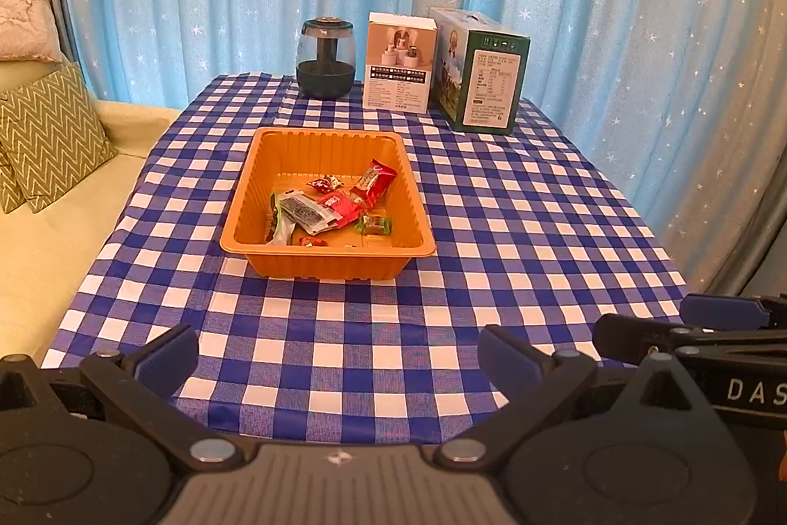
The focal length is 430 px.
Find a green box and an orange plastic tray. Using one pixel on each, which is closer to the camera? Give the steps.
Green box: at (479, 74), depth: about 72.3 cm
Orange plastic tray: at (284, 156), depth: about 62.7 cm
Compare the depths: 62.7 < 72.3
Closer to the camera: orange plastic tray
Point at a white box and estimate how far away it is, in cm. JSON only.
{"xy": [399, 43], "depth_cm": 77.3}
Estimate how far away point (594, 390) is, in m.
0.078
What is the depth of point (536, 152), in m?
0.743
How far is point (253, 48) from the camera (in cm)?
117.9
